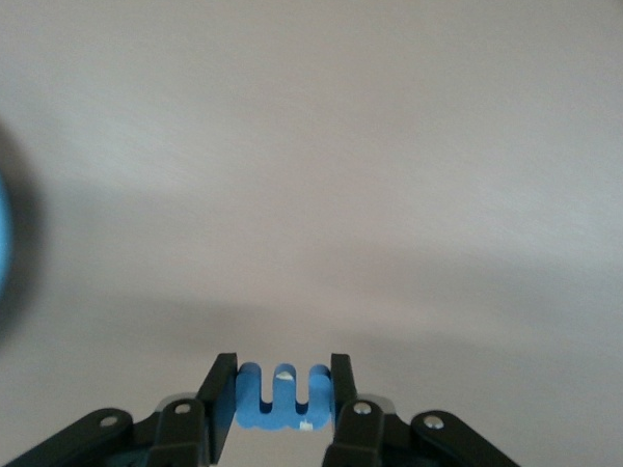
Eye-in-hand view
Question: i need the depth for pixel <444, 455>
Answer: Around 96 millimeters.

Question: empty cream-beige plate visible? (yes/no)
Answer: No.

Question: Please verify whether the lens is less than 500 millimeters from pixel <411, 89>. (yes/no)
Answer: Yes.

